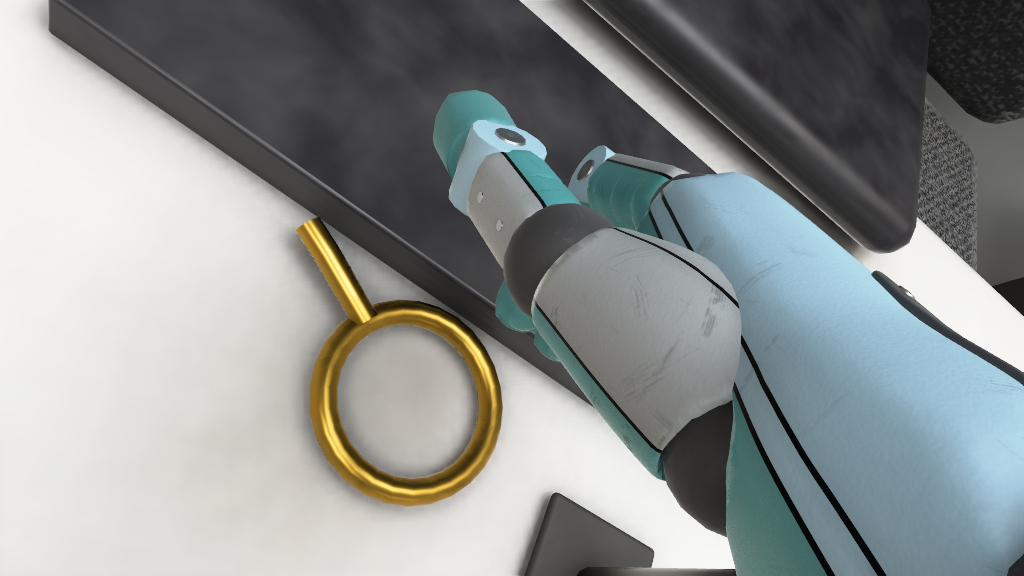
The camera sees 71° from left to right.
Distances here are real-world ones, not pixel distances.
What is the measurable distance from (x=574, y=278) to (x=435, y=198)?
177 mm

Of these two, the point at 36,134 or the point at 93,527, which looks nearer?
the point at 93,527

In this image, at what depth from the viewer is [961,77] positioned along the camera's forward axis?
1025mm

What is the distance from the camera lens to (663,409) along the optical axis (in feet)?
0.321

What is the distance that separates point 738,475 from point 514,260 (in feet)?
0.178

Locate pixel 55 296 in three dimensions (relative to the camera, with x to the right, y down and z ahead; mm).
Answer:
(-142, 3, 223)

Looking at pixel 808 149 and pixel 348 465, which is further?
pixel 808 149

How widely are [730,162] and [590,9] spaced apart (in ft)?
0.400

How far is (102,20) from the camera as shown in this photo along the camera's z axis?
0.770 ft

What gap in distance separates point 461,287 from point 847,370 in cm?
20.4

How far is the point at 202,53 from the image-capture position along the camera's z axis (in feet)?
0.819

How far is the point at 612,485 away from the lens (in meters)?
0.312

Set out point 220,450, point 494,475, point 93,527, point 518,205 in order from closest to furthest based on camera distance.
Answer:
point 518,205 → point 93,527 → point 220,450 → point 494,475

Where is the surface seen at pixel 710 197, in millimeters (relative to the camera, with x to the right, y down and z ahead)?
(35, -16, 125)

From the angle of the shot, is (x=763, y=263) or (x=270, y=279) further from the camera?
(x=270, y=279)

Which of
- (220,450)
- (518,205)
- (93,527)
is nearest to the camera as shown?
(518,205)

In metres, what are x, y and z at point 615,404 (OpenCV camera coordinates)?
(0.015, 0.017, 0.105)

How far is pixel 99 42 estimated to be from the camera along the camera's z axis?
0.783ft

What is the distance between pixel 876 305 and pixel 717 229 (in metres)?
0.029

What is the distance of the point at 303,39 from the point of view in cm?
27.3

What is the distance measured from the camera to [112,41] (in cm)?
23.6

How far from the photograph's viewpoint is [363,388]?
26.6cm

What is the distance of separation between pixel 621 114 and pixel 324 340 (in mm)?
187
